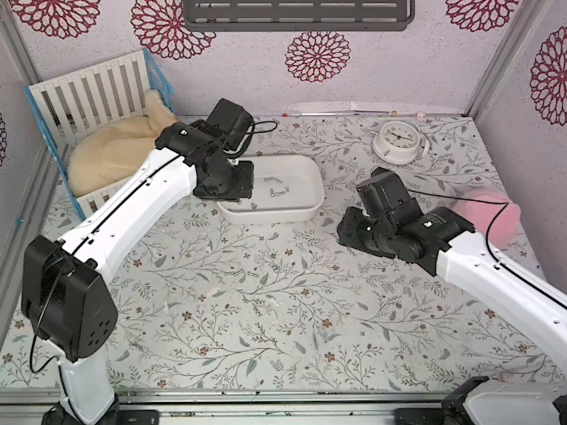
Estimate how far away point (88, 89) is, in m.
1.070
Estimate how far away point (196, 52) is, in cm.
113.1
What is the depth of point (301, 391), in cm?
81.4
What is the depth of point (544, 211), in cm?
99.9
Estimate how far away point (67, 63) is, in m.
1.117
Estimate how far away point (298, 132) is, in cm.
121.1
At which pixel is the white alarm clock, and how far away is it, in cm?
(396, 142), 112.8 cm
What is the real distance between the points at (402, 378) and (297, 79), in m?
0.747
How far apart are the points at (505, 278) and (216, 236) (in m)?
0.615
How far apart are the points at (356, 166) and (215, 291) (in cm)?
47.7
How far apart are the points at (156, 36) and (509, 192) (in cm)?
93.2
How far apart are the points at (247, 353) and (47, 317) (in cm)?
46.3
